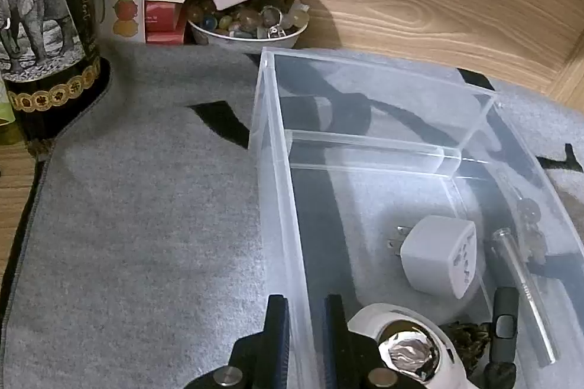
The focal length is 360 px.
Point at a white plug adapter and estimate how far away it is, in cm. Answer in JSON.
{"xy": [441, 248], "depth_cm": 16.8}
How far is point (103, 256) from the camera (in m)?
0.171
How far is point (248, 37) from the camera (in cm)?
26.0
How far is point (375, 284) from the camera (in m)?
0.198
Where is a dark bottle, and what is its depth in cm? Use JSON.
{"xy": [46, 61], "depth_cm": 14.9}
